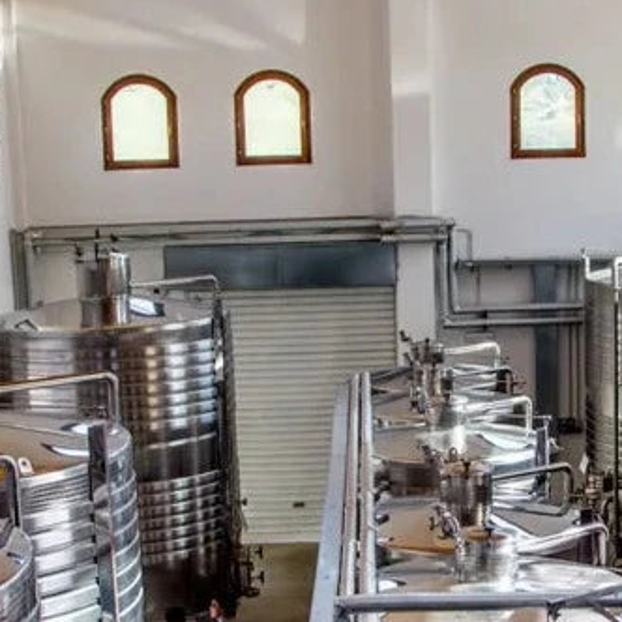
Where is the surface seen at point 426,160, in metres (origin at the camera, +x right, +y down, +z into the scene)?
(1.21, -1.58, 16.17)

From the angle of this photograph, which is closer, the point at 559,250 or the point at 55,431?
the point at 55,431

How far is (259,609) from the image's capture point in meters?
13.5

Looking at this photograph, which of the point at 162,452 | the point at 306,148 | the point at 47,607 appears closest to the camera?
the point at 47,607

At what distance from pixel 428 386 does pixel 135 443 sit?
245 centimetres

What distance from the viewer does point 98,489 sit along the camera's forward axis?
22.8 feet

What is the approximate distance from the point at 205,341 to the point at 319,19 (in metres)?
5.69

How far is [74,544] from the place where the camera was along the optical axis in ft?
22.5

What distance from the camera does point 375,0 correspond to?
641 inches

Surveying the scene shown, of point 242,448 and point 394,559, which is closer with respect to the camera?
point 394,559

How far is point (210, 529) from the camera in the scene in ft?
39.7

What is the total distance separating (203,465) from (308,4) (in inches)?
248

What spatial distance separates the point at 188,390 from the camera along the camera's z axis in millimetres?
11690

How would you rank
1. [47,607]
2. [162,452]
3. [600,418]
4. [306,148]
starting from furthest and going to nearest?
[306,148]
[600,418]
[162,452]
[47,607]

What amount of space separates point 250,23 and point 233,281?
274cm

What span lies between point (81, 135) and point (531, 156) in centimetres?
478

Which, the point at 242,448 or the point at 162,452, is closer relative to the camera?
the point at 162,452

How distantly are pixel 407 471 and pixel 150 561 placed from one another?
3.68 meters

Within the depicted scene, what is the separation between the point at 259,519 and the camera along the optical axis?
657 inches

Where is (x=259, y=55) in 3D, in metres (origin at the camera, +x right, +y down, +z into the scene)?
(-0.53, -2.69, 16.44)

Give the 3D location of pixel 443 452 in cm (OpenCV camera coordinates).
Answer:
(75, 81, 876)

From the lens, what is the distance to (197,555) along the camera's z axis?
11902 millimetres

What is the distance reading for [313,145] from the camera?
16519 mm
